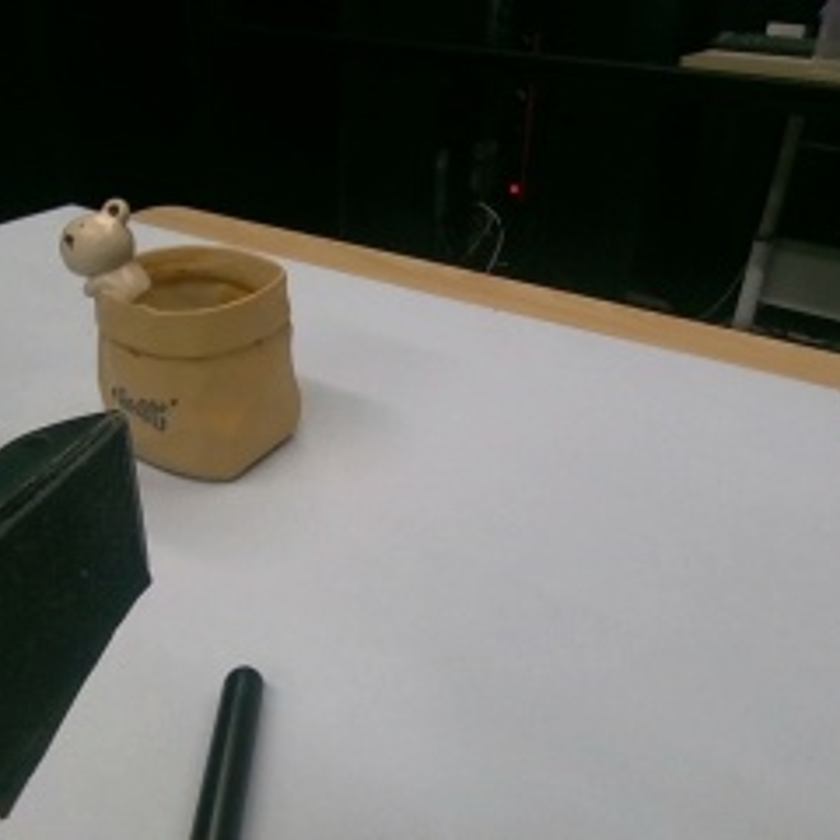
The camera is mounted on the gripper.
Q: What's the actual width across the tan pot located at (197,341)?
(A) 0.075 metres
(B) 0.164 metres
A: A
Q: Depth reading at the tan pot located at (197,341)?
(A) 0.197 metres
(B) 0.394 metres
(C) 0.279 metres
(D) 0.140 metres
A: C
